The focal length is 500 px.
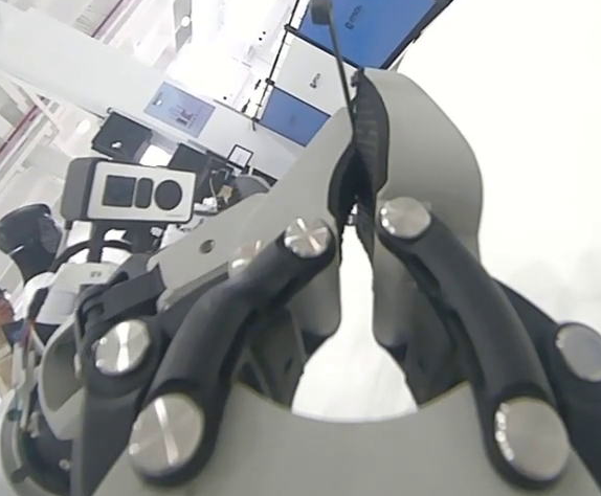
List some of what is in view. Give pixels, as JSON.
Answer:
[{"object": "zip tie", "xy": [325, 8]}]

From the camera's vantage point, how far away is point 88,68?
214.45 inches

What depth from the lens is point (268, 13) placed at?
24.179 feet

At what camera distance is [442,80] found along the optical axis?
1.616ft

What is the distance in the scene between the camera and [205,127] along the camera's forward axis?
5592 mm

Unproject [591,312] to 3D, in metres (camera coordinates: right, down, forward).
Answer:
(0.115, 0.024, 0.184)

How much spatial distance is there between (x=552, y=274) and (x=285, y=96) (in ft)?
16.935

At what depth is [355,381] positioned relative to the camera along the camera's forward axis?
0.403m

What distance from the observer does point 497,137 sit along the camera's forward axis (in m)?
0.310

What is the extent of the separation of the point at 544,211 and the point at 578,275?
4.8 centimetres

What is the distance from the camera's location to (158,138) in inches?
222.88

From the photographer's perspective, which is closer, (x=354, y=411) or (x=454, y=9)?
(x=354, y=411)

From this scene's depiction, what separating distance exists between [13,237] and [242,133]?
4115 millimetres

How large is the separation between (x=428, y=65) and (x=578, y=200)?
43.6 cm

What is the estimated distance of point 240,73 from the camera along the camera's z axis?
752.0 cm

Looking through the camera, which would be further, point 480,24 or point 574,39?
point 480,24

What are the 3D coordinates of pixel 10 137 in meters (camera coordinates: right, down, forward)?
(-4.274, -1.767, 7.537)
